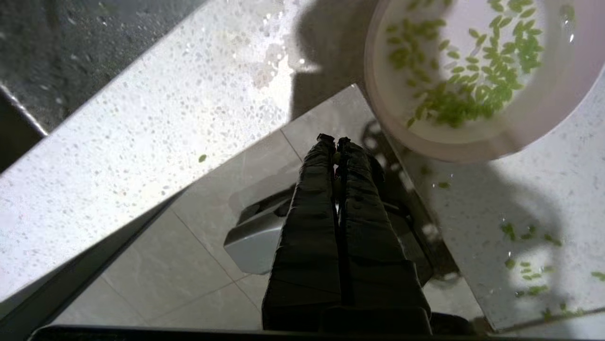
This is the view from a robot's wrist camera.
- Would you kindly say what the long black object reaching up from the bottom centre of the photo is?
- It is the gripper, with two black fingers held close together.
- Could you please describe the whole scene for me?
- A black gripper points over a tiled floor between speckled, light-coloured counter surfaces. A pale bowl holding small green pieces in liquid sits at the upper right, and more green pieces are scattered on the counter. A dark speckled surface is visible at the upper left.
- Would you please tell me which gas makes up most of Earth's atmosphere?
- Nitrogen
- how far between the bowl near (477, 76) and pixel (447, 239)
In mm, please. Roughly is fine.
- Around 134 millimeters.
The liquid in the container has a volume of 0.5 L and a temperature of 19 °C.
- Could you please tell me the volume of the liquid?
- 0.5 L
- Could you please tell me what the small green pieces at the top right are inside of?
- A pale pinkish bowl
